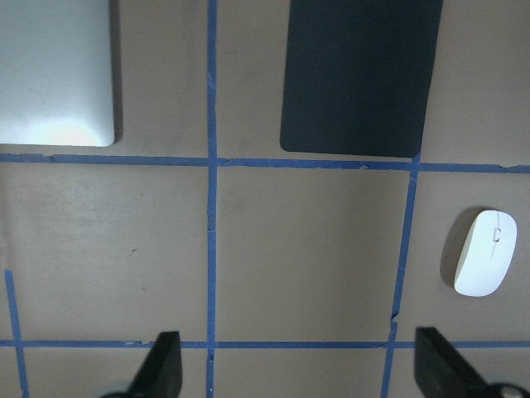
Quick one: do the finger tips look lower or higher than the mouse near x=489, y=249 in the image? Lower
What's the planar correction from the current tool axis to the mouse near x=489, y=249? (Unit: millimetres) Right 258mm, down 32mm
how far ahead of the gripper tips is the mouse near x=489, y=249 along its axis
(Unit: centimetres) 30.5cm
